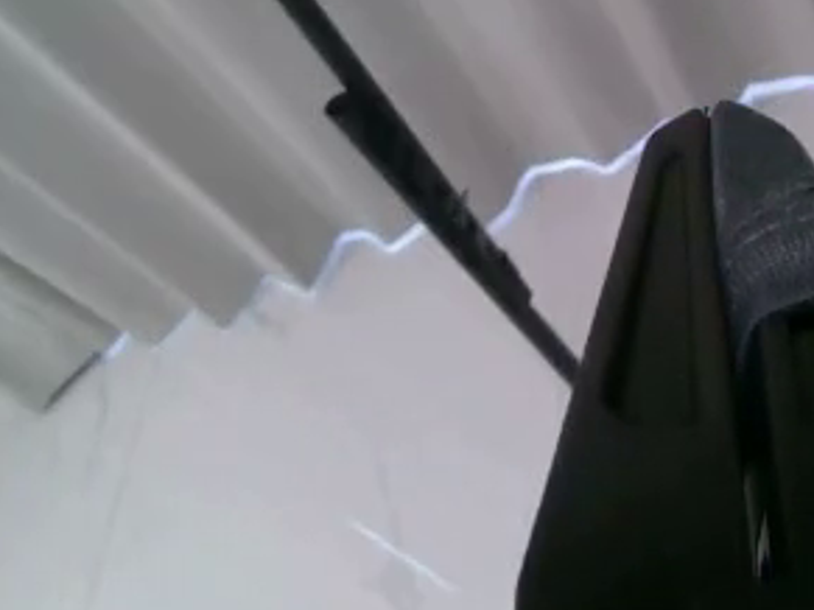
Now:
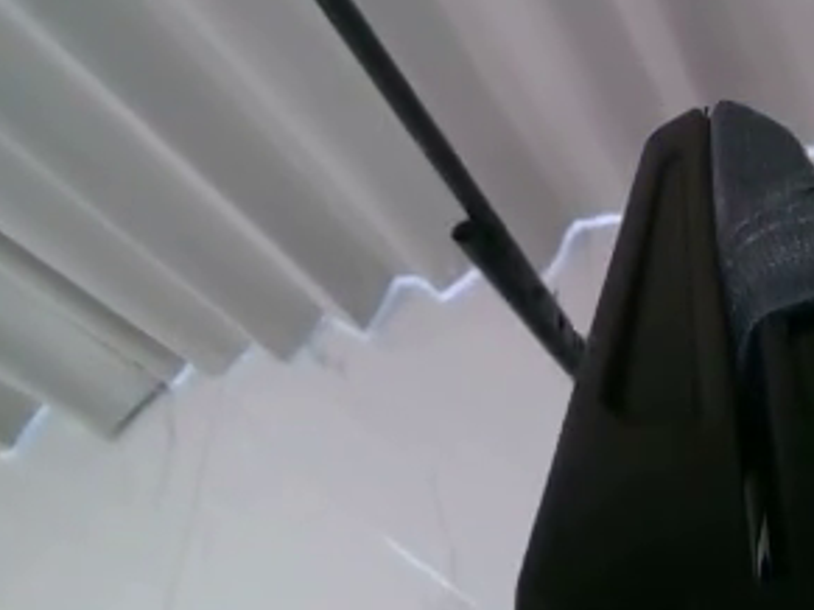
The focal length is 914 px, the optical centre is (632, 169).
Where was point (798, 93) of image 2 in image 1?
[765, 27]
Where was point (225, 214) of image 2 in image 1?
[147, 162]
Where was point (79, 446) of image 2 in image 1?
[7, 421]
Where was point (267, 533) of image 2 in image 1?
[201, 505]
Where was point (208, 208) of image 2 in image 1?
[129, 156]
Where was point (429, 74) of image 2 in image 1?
[359, 0]
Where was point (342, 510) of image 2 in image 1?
[280, 478]
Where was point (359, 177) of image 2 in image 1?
[292, 120]
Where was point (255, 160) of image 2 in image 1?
[177, 101]
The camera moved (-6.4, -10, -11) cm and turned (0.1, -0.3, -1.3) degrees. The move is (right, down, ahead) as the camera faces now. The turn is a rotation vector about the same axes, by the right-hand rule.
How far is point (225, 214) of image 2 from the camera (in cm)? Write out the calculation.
Same point in image 1: (147, 162)
Lens distortion: small
Corrected for the turn = (147, 162) rotated by (-0.1, 0.3, 1.3) degrees = (153, 153)
Parallax in x = 153 - 225 = -72 px
Pixels from centre = 153 - 632 = -479 px
Depth = (focal length * move right - pixels from centre * move ahead) / parallax = (914 * (-6.4) - (-479) * (-11)) / (-72) = (-5849.6 - 5269) / (-72) = -11118.6 / (-72) = 154.4 cm
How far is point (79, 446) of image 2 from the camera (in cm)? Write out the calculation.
Same point in image 1: (7, 421)
Lens distortion: small
Corrected for the turn = (7, 421) rotated by (-0.1, 0.3, 1.3) degrees = (8, 408)
Parallax in x = 8 - 79 = -71 px
Pixels from centre = 8 - 632 = -624 px
Depth = (focal length * move right - pixels from centre * move ahead) / parallax = (914 * (-6.4) - (-624) * (-11)) / (-71) = (-5849.6 - 6864) / (-71) = -12713.6 / (-71) = 179.1 cm
